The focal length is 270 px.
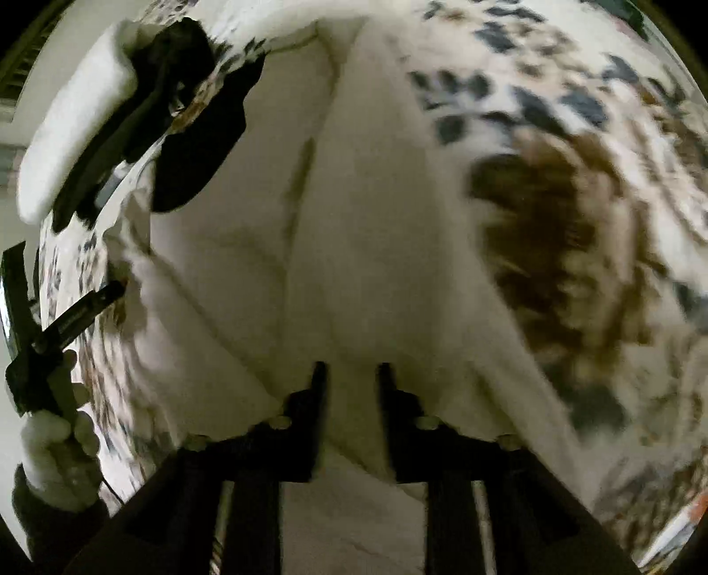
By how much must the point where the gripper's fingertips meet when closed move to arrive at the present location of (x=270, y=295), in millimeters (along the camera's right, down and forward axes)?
(-42, -39, 0)

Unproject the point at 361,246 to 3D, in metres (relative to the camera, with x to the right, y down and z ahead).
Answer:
(0.004, -0.023, 0.118)

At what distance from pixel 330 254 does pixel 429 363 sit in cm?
6.4

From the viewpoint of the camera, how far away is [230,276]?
0.136 metres

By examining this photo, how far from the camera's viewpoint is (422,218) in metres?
0.113

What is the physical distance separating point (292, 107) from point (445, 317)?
162 mm

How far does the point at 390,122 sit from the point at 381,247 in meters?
0.070

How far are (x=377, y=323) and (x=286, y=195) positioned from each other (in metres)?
0.084

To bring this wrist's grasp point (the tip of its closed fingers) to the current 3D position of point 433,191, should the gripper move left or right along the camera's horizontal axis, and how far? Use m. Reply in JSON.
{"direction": "right", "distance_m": 0.035}

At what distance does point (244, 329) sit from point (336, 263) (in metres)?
0.057

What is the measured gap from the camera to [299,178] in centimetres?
13.7

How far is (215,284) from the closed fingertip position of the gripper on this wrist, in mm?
89

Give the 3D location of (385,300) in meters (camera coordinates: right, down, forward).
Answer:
(0.013, 0.001, 0.112)

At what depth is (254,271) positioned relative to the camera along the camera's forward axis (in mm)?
134

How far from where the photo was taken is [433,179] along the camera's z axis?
115 millimetres

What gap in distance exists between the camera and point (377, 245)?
4.56 inches

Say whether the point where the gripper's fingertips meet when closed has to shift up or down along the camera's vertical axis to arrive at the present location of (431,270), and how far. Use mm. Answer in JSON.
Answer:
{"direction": "up", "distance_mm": 48}

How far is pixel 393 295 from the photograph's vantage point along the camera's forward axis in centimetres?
11.2

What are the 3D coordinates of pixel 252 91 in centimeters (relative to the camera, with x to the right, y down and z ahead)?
(-7.9, -16.5, 15.9)

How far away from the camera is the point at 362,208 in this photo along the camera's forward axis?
0.392ft

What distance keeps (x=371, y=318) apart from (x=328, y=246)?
0.125ft

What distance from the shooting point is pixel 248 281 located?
0.133 meters
